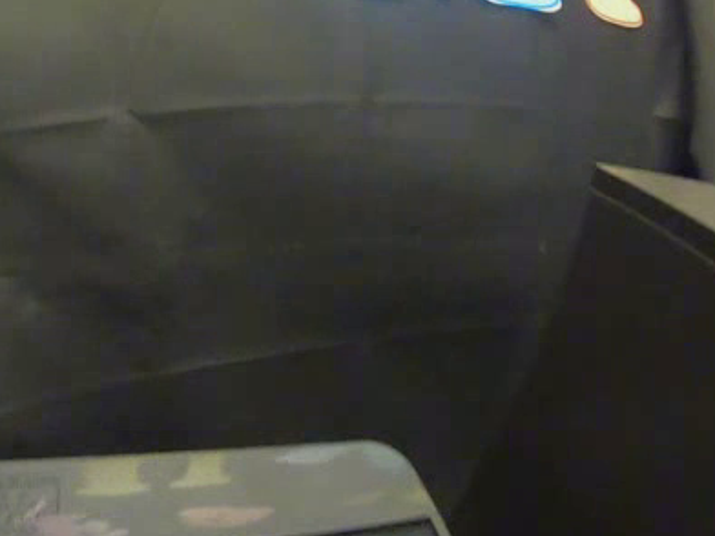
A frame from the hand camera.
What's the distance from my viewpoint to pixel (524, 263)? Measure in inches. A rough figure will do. 37
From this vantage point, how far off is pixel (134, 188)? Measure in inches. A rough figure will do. 25
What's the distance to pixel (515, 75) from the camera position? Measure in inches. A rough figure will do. 32
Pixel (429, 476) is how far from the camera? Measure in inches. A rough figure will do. 42
